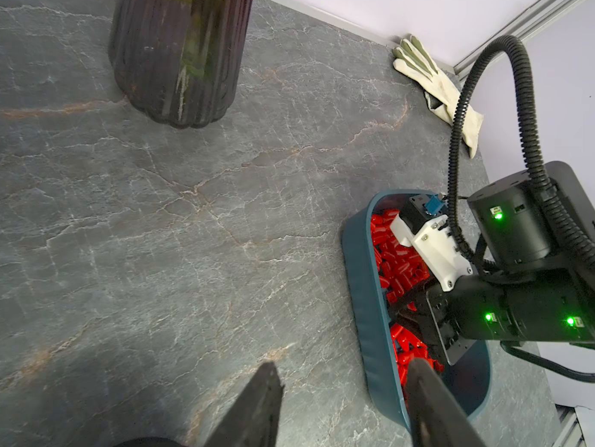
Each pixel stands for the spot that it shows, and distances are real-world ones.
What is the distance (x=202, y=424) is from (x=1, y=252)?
0.593 ft

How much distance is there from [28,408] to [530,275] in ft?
1.12

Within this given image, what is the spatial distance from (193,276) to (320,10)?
1.336ft

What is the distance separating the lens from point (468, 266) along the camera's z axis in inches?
10.14

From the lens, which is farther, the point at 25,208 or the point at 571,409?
the point at 571,409

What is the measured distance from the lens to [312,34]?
16.40 inches

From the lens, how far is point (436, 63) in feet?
2.00

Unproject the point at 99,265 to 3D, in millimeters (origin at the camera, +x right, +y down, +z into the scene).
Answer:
(-147, 29, 245)

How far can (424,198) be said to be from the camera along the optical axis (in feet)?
0.95

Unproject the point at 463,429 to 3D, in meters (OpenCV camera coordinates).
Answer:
(0.038, 0.044, 0.062)

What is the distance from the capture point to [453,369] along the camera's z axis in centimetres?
36.4

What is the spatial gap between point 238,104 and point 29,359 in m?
0.26

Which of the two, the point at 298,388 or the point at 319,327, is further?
the point at 319,327

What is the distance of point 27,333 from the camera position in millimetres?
221

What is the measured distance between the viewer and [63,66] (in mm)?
266

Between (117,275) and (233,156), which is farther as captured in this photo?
(233,156)

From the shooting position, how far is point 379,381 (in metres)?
0.29

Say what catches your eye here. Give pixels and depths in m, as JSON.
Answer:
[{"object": "dark blue tray", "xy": [361, 299], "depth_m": 0.307}, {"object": "dark vase", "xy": [176, 44], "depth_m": 0.225}]
